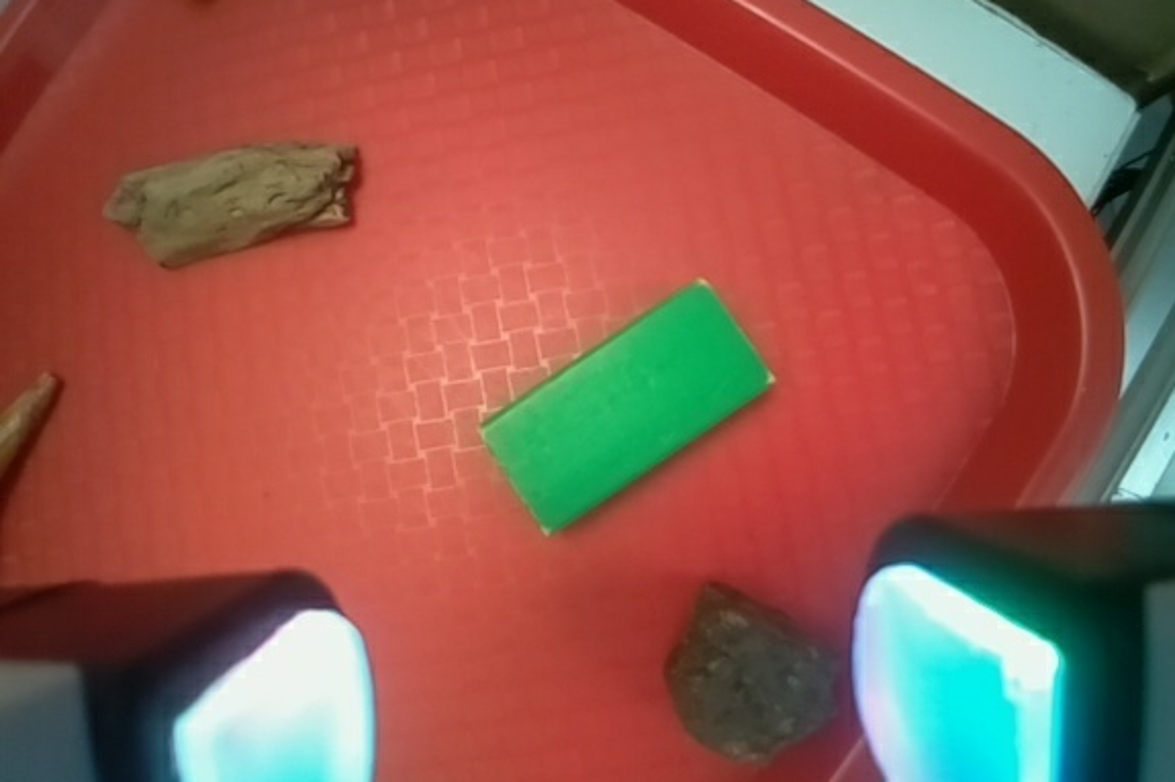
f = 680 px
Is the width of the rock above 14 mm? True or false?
true
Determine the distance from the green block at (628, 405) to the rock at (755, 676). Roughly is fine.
roughly 60 mm
